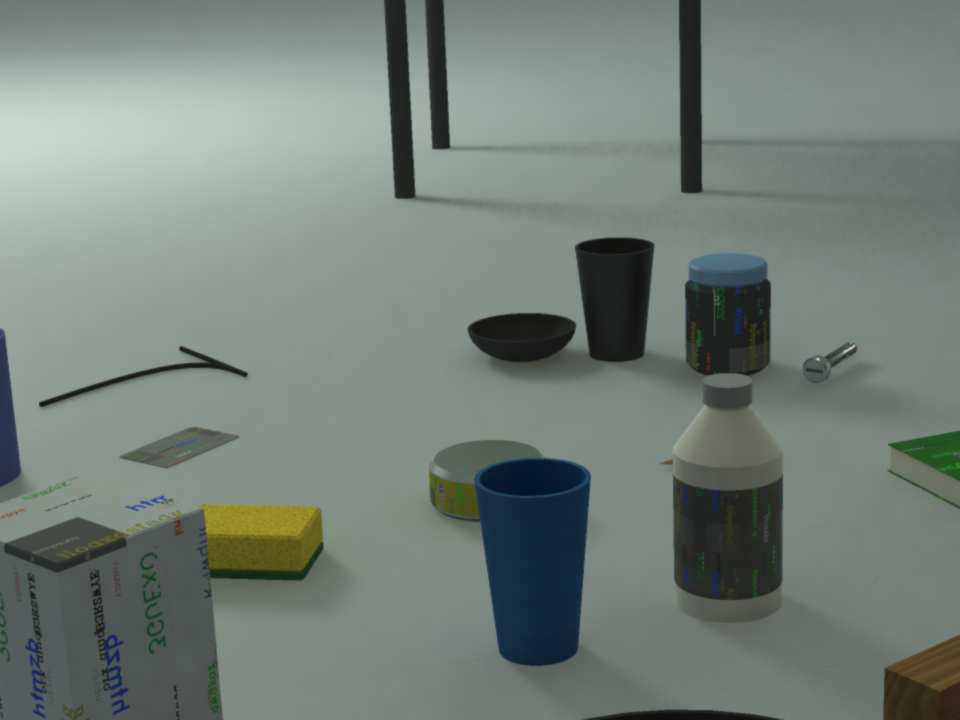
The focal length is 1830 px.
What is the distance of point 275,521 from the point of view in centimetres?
122.0

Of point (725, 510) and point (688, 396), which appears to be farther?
point (688, 396)

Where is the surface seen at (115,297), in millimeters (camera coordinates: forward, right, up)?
(1971, -393, 67)

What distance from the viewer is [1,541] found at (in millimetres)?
707

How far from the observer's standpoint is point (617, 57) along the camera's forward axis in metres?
3.795

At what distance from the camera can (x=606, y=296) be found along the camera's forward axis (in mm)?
1635

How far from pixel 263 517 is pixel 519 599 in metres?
0.246

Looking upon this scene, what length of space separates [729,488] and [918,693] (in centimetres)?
20.9

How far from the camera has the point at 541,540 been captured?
103.5 cm

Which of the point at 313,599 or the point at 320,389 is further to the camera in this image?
the point at 320,389

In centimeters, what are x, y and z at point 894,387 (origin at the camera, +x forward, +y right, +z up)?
(155.1, 35.1, -2.3)

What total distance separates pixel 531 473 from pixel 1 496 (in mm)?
490

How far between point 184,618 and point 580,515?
0.357m

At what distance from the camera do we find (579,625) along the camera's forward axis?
1.078m

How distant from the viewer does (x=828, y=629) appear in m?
1.097

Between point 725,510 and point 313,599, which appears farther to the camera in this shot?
point 313,599

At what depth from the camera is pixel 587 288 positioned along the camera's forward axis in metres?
1.645
